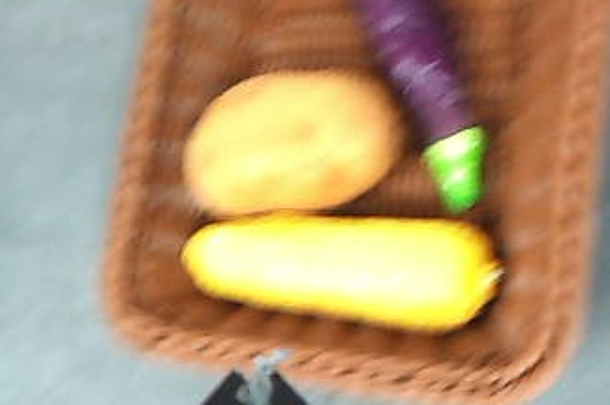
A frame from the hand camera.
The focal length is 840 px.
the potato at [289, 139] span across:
2.3in
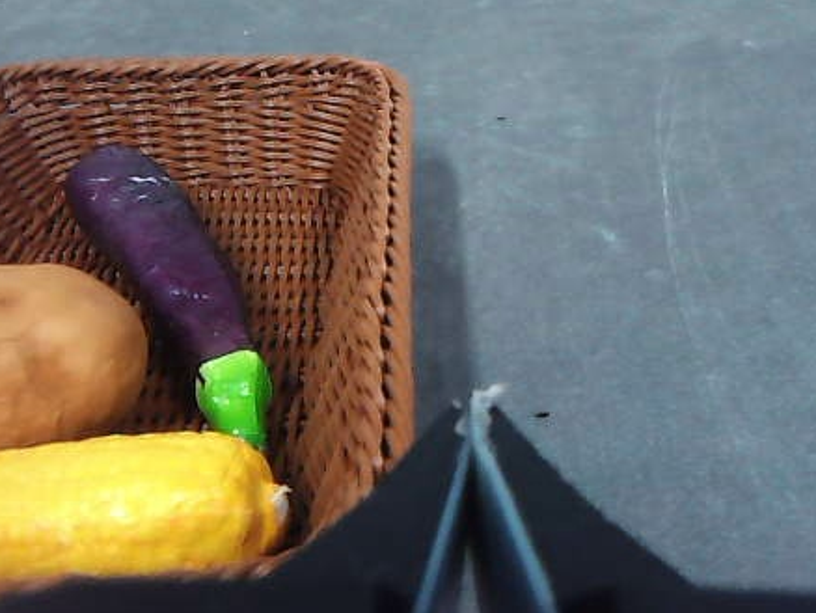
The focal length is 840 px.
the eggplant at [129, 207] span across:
1.2in
